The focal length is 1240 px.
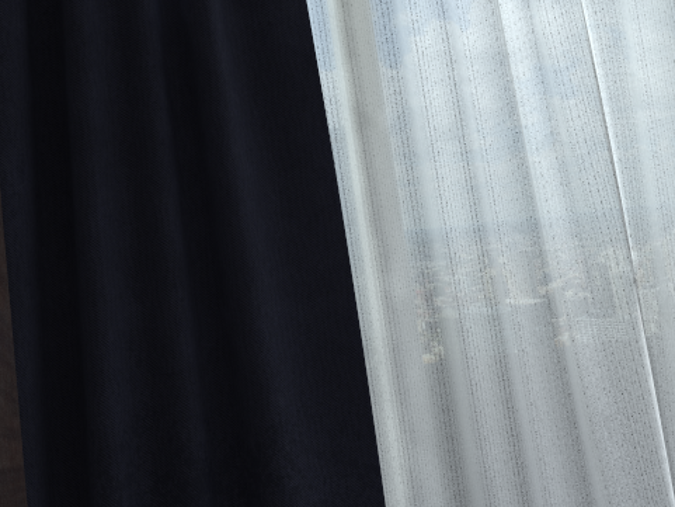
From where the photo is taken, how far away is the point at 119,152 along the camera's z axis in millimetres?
2405

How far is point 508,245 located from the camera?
260 centimetres

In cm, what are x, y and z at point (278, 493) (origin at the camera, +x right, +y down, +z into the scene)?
(-11, 44, 233)

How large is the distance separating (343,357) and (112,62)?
739mm

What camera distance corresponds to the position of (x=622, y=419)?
8.40 feet

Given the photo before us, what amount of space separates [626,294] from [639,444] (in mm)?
303

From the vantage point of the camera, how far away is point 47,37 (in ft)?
8.10

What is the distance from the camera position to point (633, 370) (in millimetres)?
2577

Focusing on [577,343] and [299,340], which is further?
[577,343]

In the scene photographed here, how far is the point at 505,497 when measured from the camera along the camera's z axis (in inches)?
98.7

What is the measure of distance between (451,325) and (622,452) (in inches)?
16.8

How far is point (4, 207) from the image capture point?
2294 millimetres

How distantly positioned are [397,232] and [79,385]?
0.71 m

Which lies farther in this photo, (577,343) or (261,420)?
(577,343)

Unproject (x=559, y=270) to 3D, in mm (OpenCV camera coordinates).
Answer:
(459, 33, 2616)

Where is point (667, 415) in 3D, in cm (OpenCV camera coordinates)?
(66, 32, 257)

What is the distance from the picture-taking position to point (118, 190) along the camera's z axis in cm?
239

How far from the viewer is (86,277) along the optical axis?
7.58ft

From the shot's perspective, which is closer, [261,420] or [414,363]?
[261,420]

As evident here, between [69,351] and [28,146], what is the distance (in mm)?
404

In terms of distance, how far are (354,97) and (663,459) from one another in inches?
38.0
